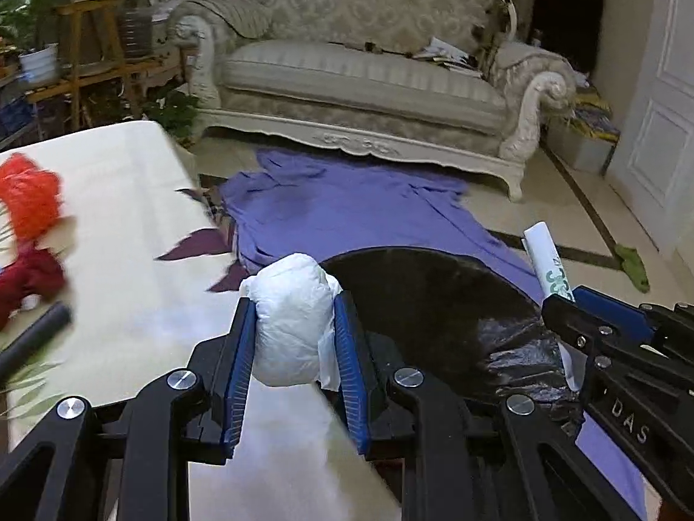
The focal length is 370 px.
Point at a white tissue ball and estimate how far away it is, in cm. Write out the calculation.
Position in the image: (290, 291)
Opposite edges: (282, 259), (300, 384)
Apparent size = √((300 - 282)² + (384 - 259)²) = 126 px
Real size ≈ 4.3 cm
Distance from the camera = focal length × real size / apparent size = 370 × 4.3 / 126 = 12.6 cm
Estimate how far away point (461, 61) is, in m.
1.589
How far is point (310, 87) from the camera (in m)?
1.496
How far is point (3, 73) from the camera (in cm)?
105.8
